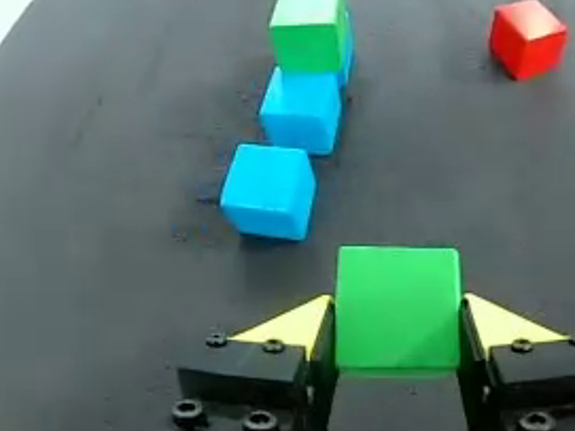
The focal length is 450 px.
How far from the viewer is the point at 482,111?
0.681ft

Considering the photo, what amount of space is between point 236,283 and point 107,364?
0.076 metres

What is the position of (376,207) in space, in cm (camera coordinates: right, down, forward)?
(4.0, -0.4, 19.8)

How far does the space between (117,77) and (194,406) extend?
25.5cm

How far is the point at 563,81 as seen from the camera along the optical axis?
0.204 meters

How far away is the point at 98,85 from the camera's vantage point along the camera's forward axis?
27.9 cm

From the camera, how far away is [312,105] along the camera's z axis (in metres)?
0.194

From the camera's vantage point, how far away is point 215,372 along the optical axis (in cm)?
7.7

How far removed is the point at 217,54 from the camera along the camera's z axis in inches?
10.51

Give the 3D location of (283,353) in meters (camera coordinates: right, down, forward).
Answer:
(-0.002, 0.027, 0.084)

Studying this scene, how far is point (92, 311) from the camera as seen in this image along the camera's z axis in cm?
20.5

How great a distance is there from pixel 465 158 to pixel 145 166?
168mm

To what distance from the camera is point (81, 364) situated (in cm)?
19.4

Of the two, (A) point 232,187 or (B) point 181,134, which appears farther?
(B) point 181,134

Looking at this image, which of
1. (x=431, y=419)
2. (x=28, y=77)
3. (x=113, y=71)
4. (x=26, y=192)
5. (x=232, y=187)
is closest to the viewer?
(x=431, y=419)

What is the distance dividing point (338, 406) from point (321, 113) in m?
0.123

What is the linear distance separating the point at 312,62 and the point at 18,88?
0.258 m

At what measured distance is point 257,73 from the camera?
0.251 m

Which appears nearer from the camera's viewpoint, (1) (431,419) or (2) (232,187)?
(1) (431,419)

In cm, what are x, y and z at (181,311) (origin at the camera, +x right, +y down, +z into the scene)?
(-4.9, 4.4, 19.7)

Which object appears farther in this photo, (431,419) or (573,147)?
(573,147)

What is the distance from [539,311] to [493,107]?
109 mm

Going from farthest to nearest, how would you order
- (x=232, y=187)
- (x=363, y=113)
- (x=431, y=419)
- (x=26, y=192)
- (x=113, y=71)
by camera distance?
(x=113, y=71), (x=26, y=192), (x=363, y=113), (x=232, y=187), (x=431, y=419)
